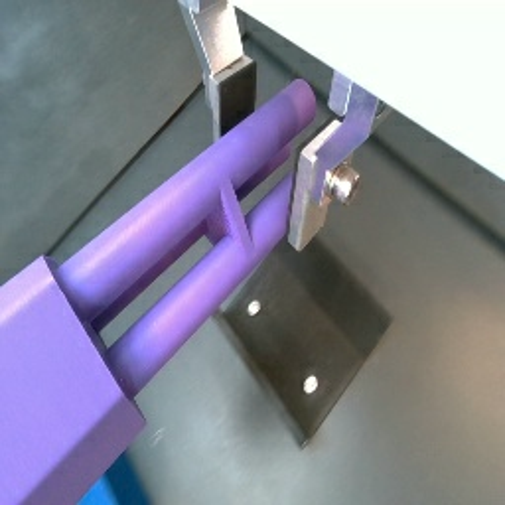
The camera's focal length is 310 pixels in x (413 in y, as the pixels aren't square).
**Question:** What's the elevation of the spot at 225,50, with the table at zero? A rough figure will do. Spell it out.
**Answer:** two hundred five millimetres

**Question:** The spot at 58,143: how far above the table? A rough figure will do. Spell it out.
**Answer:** fifty-five millimetres

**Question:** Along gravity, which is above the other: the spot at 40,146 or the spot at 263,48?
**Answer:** the spot at 40,146

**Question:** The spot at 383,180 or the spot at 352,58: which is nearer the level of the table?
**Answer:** the spot at 383,180

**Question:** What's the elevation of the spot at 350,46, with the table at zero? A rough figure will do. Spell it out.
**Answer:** two hundred forty-seven millimetres

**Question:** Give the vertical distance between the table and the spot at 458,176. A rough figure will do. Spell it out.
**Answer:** nineteen millimetres

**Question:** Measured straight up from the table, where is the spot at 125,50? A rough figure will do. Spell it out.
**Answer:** sixty-six millimetres

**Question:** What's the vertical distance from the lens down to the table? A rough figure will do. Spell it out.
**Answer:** three hundred two millimetres

